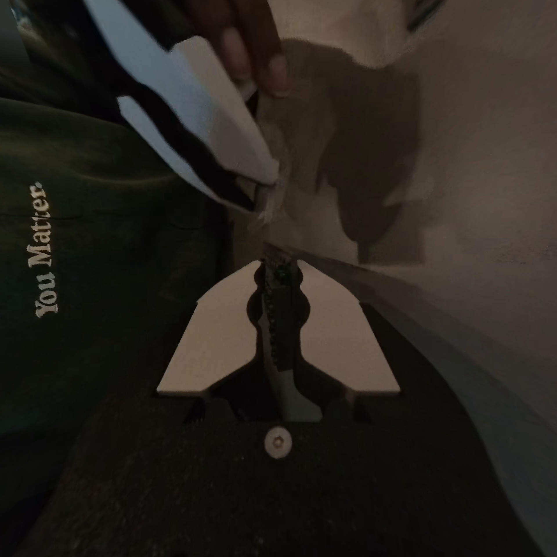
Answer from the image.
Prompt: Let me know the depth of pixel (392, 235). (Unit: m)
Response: 0.130 m

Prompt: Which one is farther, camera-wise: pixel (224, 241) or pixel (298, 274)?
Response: pixel (224, 241)

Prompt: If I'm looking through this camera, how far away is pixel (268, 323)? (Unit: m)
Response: 0.224 m

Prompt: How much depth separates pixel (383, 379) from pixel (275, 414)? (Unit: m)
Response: 0.133 m

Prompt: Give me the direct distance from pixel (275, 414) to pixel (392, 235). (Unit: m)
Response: 0.169 m

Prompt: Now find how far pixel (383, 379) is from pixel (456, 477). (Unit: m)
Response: 0.023 m

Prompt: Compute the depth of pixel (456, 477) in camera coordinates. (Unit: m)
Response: 0.047 m

